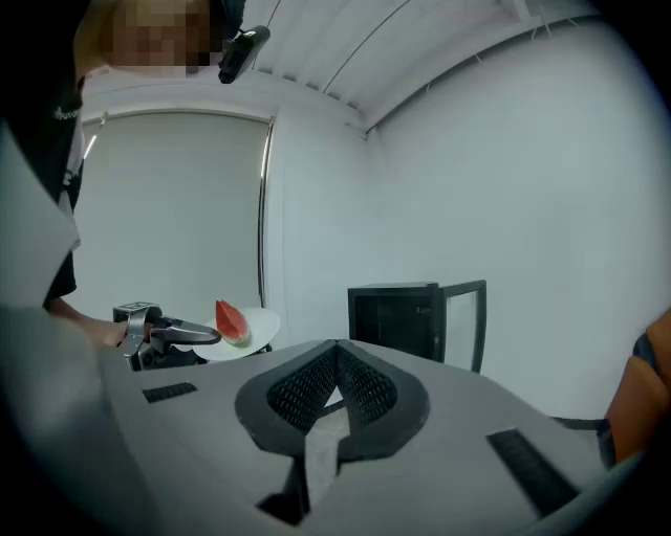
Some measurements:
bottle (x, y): Not visible
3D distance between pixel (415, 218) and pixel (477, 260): 569 mm
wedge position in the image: (232, 324)
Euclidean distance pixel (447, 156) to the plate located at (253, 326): 1521 mm
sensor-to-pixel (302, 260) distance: 1022 mm
